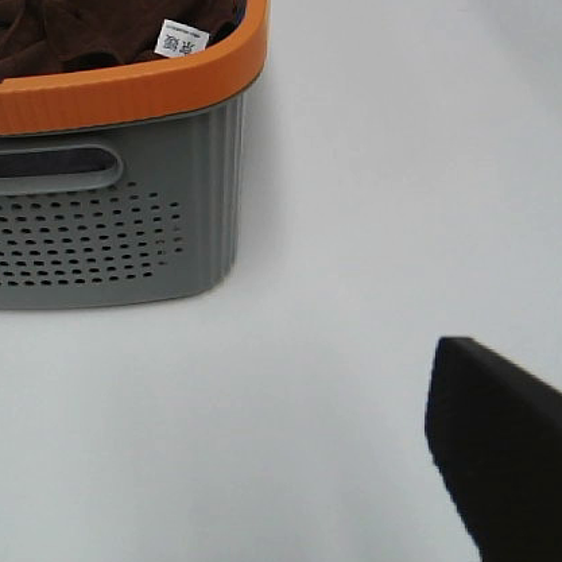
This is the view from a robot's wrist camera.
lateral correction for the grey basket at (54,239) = left: 6.9 cm
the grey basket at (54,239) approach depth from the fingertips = 24.2 cm
